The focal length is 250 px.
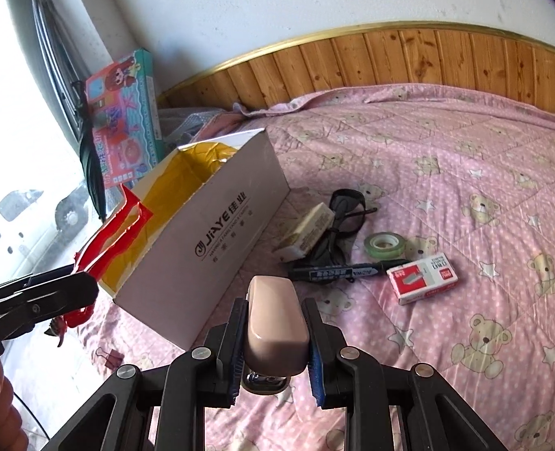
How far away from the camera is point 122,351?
0.289 m

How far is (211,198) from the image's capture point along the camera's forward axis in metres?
0.284

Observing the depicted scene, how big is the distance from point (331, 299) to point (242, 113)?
0.720m

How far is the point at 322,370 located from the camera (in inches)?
2.75

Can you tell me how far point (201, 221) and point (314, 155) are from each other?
29.9cm

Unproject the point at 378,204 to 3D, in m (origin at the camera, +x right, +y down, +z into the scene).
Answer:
(0.144, -0.031, 0.335)

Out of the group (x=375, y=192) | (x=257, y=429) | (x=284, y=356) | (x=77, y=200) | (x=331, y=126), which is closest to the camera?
(x=284, y=356)

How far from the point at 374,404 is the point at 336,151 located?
47.6 cm

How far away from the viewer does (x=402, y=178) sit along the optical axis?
1.165 ft

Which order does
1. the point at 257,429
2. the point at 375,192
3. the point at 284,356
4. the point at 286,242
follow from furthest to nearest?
the point at 375,192, the point at 286,242, the point at 257,429, the point at 284,356

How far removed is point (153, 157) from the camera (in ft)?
2.487

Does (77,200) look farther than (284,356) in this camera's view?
Yes

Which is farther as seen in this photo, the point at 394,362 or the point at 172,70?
the point at 172,70

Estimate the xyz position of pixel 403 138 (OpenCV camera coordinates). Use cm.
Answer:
(25.2, -17.7, 43.7)

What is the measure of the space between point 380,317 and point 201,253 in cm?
20.6

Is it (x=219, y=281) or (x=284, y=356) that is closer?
(x=284, y=356)

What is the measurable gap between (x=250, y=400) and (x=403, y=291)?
184mm

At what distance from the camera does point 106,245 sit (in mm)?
134

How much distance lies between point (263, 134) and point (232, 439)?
0.386m

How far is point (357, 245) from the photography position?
11.51 inches

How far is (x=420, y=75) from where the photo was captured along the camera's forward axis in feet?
1.559

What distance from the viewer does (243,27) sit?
58.1 cm

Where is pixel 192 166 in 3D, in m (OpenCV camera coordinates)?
(-0.180, -0.126, 0.501)
